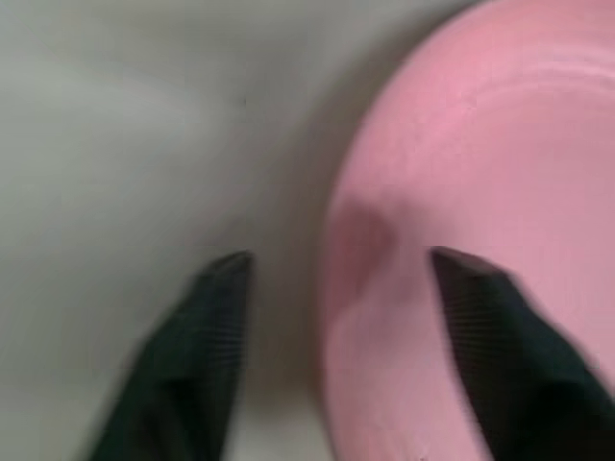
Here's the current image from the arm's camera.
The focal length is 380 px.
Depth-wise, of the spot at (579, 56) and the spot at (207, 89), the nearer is the spot at (207, 89).
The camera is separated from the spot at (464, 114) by 12.4 cm.
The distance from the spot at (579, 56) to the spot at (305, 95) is 10.7 cm.
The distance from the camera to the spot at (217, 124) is 11.0 cm.
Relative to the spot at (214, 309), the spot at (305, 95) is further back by 4.4 cm.
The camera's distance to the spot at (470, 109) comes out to 12.5 cm.
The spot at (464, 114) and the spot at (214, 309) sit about 10.3 cm from each other.
